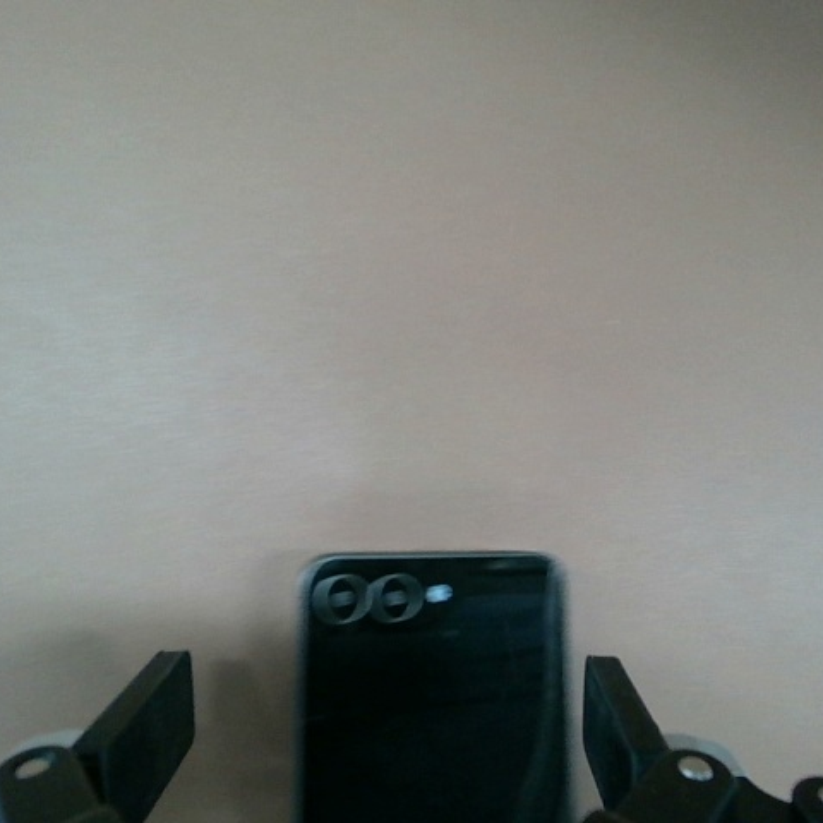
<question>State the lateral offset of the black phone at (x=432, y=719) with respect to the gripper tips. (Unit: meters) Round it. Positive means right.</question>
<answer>+0.01</answer>
